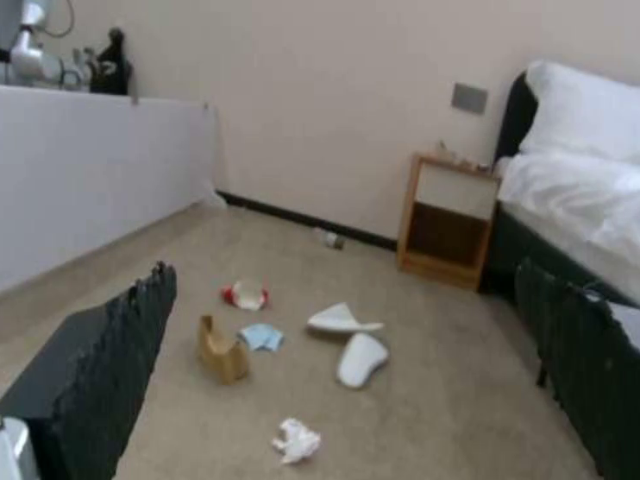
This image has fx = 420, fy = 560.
### Please identify which of the small bottle and the red-and-white packet is nearest the camera. Tell me briefly.
The red-and-white packet.

### How far would I have to move to get from the small bottle to the cardboard scrap in a straight line? Answer in a sentence.
That's roughly 4 feet.

### The white tissue vs the cardboard scrap, which is nearer the lens? Answer in a sentence.
The white tissue sits closer.

### distance camera the light-blue mask
Tell me briefly.
Depth: 4 feet.

